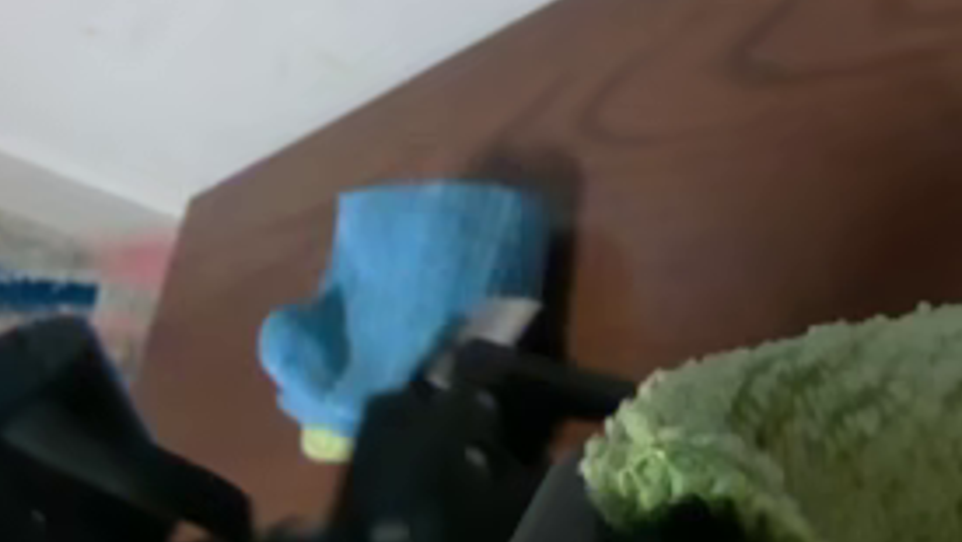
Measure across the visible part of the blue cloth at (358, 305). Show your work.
Real size ≈ 16.5 cm
Endpoints: (269, 372), (516, 189)
Apparent size = √((516 - 269)² + (372 - 189)²) = 307 px
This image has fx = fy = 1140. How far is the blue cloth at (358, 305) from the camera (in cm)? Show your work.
Depth = focal length × real size / apparent size = 1140 × 16.5 / 307 = 61.3 cm
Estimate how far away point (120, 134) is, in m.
1.131
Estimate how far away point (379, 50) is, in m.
0.885
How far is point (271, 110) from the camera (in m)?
1.015
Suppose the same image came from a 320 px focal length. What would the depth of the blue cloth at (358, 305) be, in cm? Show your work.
Depth = focal length × real size / apparent size = 320 × 16.5 / 307 = 17.2 cm
